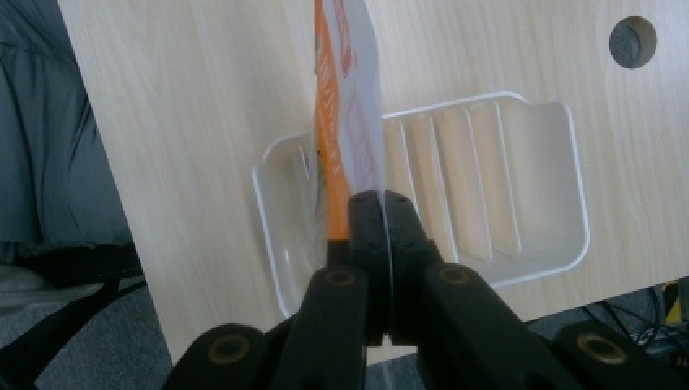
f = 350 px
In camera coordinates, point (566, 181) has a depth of 26.4 cm.
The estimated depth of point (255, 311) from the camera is 33.9 cm.
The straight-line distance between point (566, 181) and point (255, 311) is 29.0 cm.
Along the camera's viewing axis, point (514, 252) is 29.7 cm out.
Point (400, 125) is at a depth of 31.2 cm.
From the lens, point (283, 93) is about 32.3 cm away.
